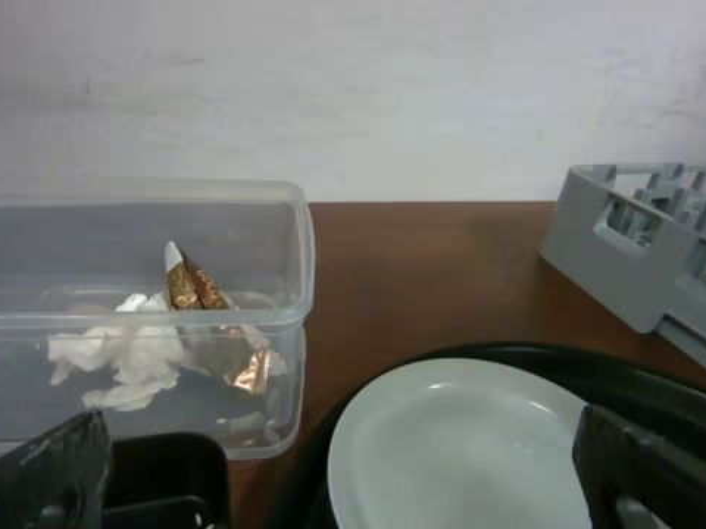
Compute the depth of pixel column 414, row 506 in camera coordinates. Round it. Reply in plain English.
Pixel column 414, row 506 sits about 0.26 m away.
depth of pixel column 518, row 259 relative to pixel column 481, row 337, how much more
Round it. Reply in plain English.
Around 0.13 m, I think.
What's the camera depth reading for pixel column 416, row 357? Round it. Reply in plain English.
0.35 m from the camera.
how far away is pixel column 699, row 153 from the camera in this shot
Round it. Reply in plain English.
Depth: 0.72 m.
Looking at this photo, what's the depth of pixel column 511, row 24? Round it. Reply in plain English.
Around 0.57 m.
